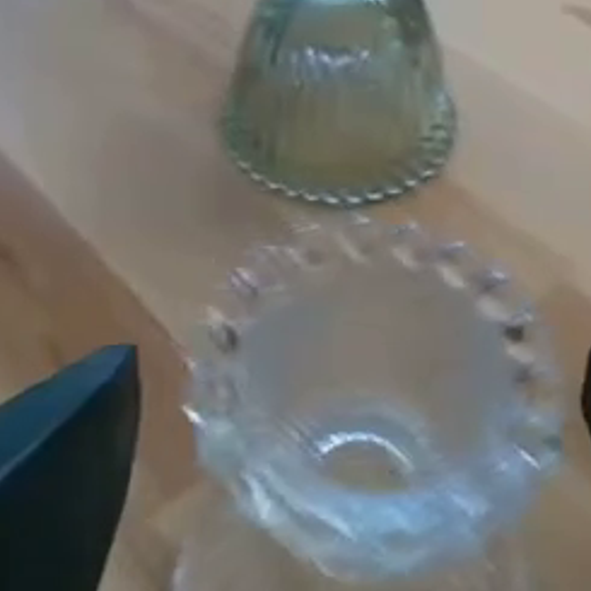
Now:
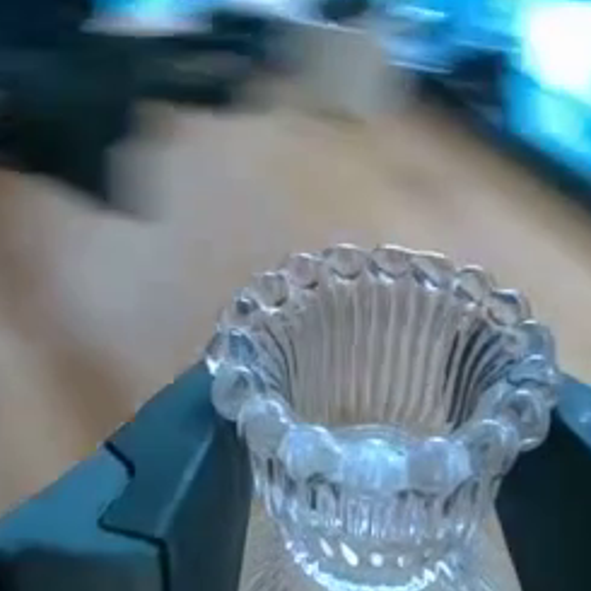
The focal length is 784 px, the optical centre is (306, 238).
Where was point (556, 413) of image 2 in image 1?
on the gripper
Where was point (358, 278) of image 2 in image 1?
moved
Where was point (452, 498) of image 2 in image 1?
moved
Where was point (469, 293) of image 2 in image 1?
moved
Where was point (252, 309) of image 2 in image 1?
moved
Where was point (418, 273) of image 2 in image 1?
moved
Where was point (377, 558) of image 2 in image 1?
moved
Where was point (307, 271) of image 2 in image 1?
moved
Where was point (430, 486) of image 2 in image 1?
moved
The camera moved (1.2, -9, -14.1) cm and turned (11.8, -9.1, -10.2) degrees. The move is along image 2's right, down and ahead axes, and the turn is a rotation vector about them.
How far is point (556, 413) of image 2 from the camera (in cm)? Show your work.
Match in image 1: it moves with the camera, so can't triangulate
Depth ~ 8.5 cm
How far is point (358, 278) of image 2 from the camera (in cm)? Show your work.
Match in image 1: it moved, so can't triangulate
Depth ~ 10.4 cm
